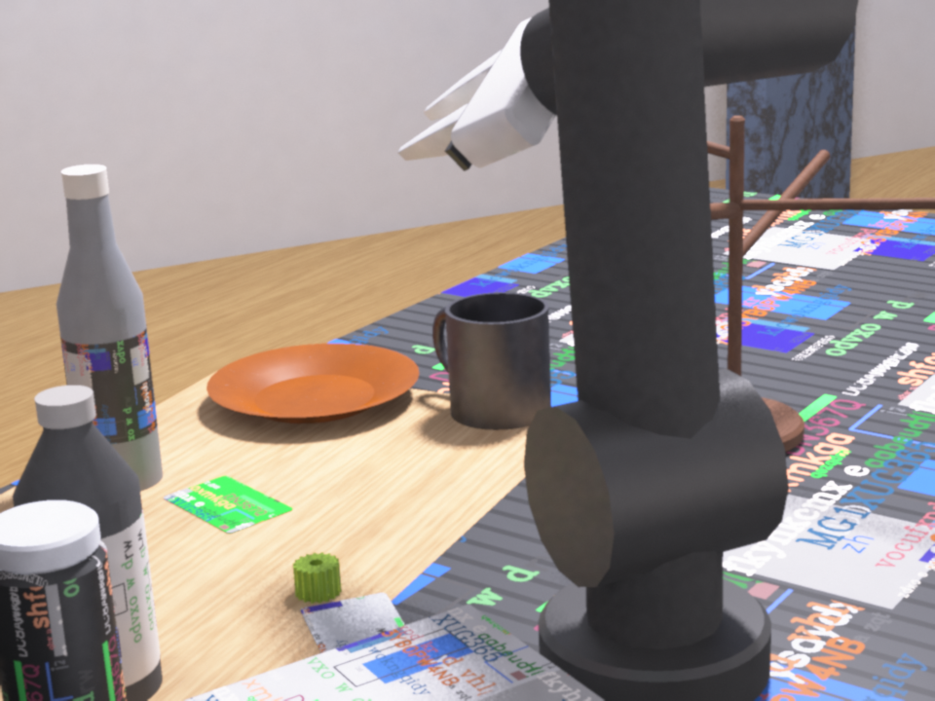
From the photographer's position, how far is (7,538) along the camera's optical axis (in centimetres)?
78.7

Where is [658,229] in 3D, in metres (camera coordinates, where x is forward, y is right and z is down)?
(0.800, 0.094, -0.059)

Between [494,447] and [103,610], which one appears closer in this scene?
[103,610]

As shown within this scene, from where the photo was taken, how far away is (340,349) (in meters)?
1.397

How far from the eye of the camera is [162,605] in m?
1.006

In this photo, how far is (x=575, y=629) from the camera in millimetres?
885

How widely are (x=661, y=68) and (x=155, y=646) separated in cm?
41.9

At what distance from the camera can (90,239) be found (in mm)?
1118

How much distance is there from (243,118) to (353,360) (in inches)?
117.02

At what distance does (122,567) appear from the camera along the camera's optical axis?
0.868 meters

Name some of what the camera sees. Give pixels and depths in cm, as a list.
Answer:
- gear [317,577]: 99.4 cm
- mug [495,358]: 123.3 cm

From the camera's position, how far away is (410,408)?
4.278 feet

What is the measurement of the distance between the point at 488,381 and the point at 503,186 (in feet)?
11.207

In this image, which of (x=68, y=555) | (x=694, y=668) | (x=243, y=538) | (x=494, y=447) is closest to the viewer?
(x=68, y=555)

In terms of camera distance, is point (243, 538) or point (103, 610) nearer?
point (103, 610)

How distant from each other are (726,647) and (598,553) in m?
0.094

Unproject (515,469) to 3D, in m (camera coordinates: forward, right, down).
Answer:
(1.179, 0.035, 0.086)

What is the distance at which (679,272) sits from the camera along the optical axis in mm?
808
